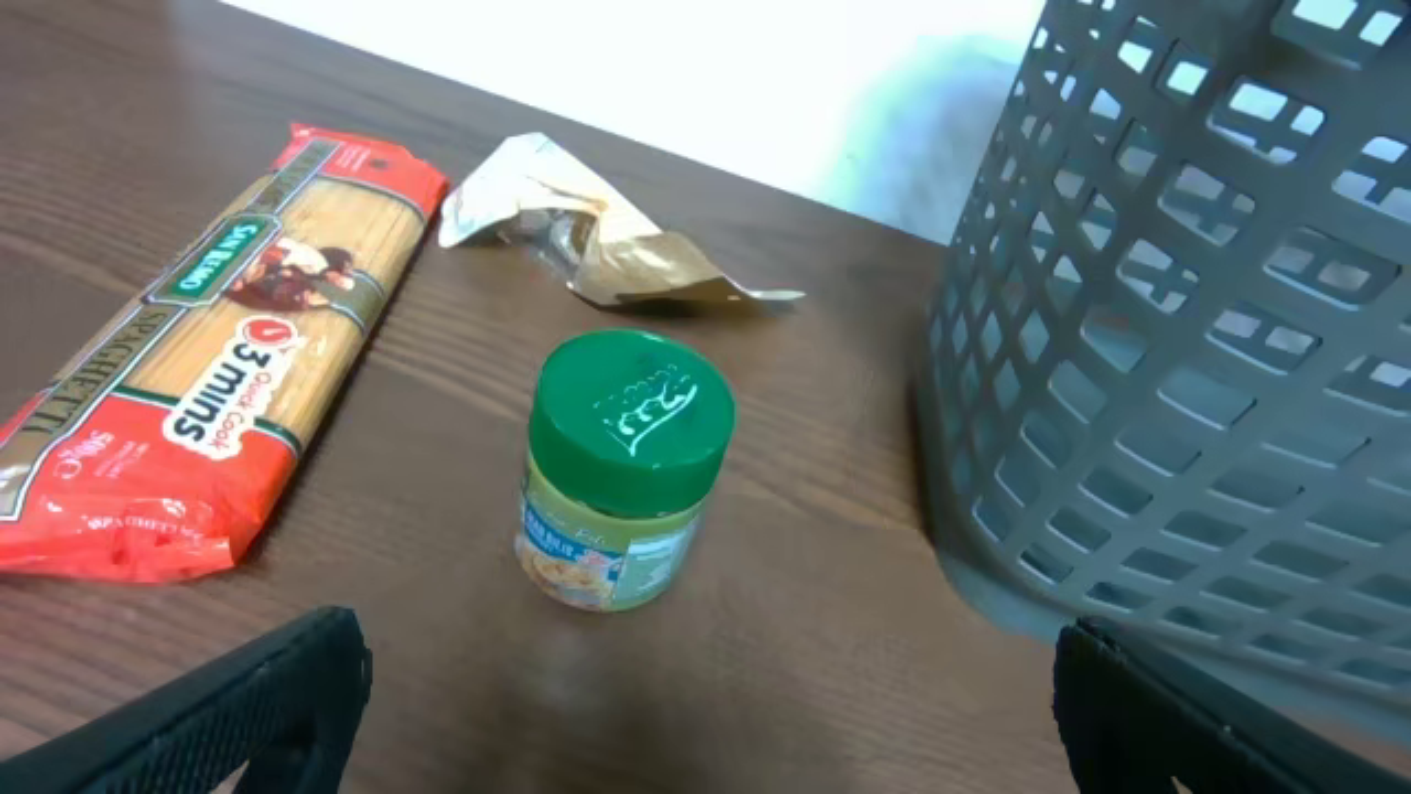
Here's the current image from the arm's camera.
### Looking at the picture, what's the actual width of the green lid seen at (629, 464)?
6.0 cm

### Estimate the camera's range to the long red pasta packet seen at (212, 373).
26.1 cm

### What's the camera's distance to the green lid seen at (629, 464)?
20.9 cm

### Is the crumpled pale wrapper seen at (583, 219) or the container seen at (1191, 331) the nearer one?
the container

